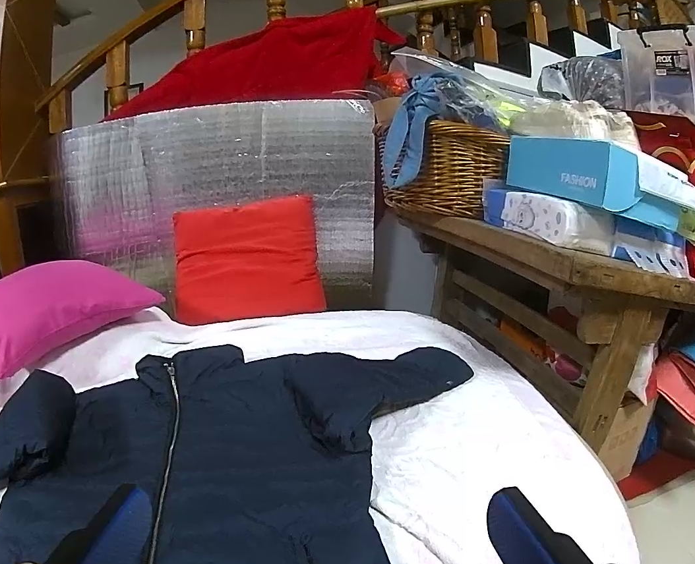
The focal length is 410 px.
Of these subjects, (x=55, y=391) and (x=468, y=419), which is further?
(x=468, y=419)

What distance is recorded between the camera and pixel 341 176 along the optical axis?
120.2 centimetres

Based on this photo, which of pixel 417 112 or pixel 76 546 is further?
pixel 417 112

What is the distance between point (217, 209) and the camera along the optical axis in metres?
1.141

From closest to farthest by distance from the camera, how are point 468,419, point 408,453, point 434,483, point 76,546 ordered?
point 76,546
point 434,483
point 408,453
point 468,419

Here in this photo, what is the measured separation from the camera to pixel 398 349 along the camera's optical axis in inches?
31.11

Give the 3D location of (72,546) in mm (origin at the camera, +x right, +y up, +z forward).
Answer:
(-62, -56, 60)

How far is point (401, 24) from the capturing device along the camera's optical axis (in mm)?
1321

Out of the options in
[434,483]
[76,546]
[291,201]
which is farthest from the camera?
[291,201]

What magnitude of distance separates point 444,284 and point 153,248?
3.111 ft

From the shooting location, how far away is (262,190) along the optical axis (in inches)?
46.32

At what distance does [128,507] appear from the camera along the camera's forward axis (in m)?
0.083

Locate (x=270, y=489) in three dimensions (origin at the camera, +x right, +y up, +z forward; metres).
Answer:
(-0.082, -0.221, 0.388)

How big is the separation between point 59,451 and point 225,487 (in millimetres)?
233

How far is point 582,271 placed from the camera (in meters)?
0.516

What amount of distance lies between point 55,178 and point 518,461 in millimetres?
1361

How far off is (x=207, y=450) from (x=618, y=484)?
1158 millimetres

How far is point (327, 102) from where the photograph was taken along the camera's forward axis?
111.7 cm

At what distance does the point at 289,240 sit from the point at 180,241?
315mm

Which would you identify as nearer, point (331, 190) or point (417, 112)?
point (417, 112)

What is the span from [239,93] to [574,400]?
46.44 inches

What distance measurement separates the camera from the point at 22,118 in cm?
87.0

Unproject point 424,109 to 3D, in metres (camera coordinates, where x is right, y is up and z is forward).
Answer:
(0.171, 0.384, 0.826)
